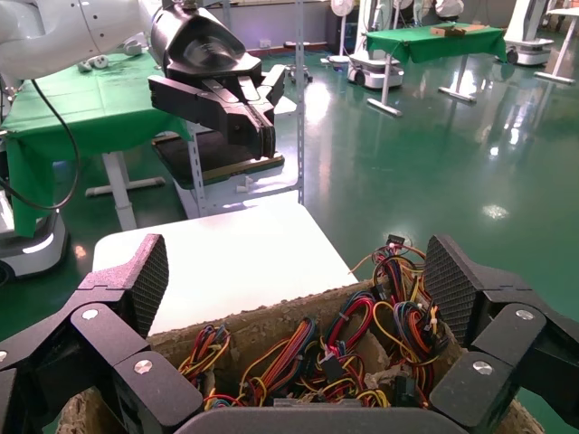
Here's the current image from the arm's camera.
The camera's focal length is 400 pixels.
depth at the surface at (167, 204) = 234 centimeters
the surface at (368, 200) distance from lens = 239 centimeters
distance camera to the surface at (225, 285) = 85 centimeters
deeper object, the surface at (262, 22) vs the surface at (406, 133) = the surface at (262, 22)
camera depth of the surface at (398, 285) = 49 centimeters
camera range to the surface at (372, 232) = 211 centimeters
